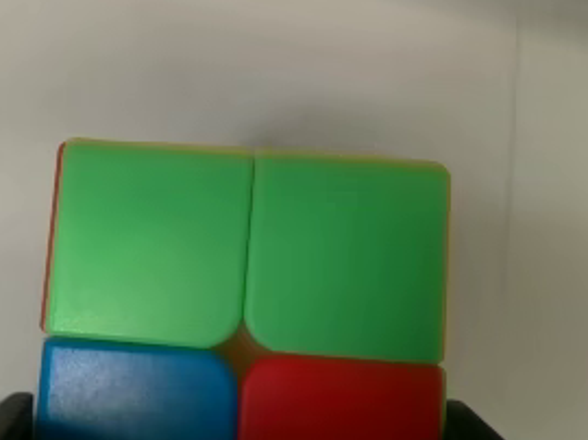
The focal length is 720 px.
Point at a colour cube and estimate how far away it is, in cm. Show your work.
Position in the image: (234, 253)
Opposite edges: (47, 341), (440, 370)
Size in pixels = sqrt((440 - 47)^2 + (370 - 341)^2) = 394 px
Real size: about 5.0 cm
Depth = focal length * real size / size in pixels = 720 * 5.0 / 394 = 9.1 cm
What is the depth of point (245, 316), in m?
0.090
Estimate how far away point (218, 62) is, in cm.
20.9
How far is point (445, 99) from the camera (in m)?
0.218
